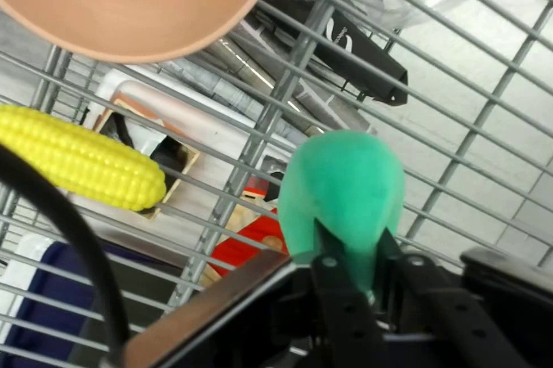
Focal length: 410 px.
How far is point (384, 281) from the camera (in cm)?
13.9
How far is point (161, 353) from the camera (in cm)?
8.6
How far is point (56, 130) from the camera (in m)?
0.205
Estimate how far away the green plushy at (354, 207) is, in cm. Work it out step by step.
Real size ~ 5.3 cm
Endpoints: (284, 177), (397, 226)
Apparent size = sqrt((397 - 284)**2 + (226 - 177)**2) = 123 px
Distance from the camera = focal length * real size / apparent size = 410 * 5.3 / 123 = 17.7 cm
